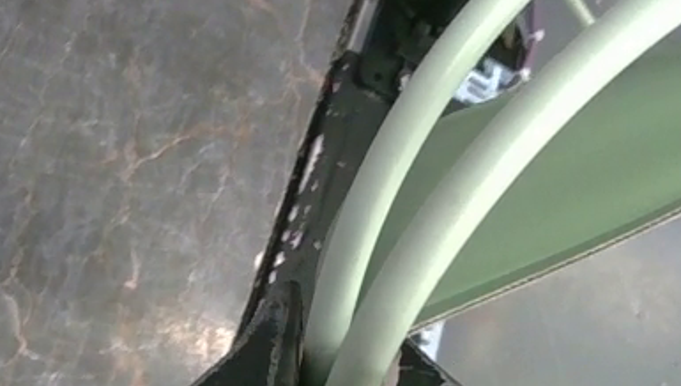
Input: Tell me whether the spot at (x=250, y=170) is closer to the camera than the spot at (x=400, y=144).
1. No
2. Yes
Output: 1
Input: Tell me: the spot at (x=365, y=46) or the spot at (x=112, y=131), which is nearer the camera?
1. the spot at (x=365, y=46)
2. the spot at (x=112, y=131)
Output: 2
Input: Give an estimate of the distance between the spot at (x=130, y=112) and the spot at (x=250, y=170).
1. 5.4 centimetres
2. 8.4 centimetres
3. 13.1 centimetres
Output: 2
